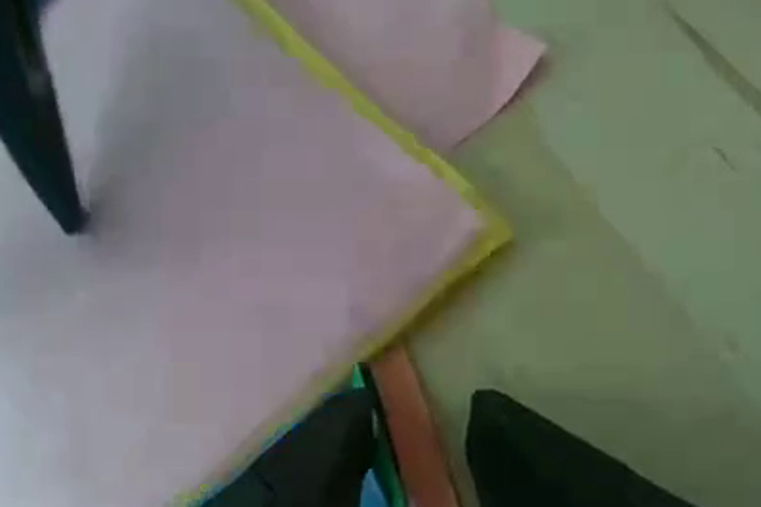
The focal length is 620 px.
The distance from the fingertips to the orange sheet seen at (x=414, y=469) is 0.3 inches.
